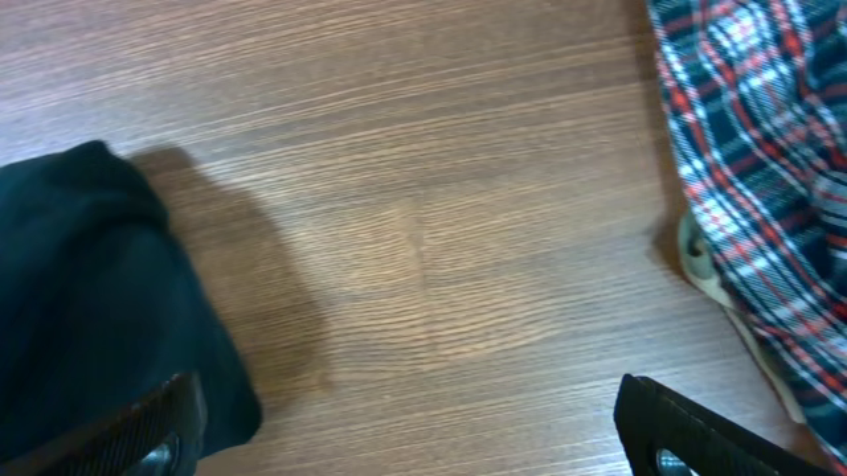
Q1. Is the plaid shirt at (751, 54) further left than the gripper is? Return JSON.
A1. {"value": false}

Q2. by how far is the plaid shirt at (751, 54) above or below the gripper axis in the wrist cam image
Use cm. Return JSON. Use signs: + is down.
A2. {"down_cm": -6.5}

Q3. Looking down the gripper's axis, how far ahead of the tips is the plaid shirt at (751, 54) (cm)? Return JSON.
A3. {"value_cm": 19.3}

